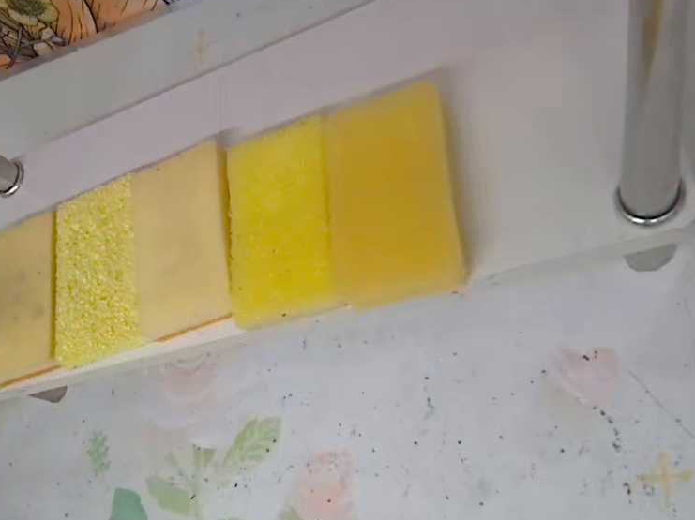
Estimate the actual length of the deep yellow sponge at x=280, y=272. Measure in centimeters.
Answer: 11.4
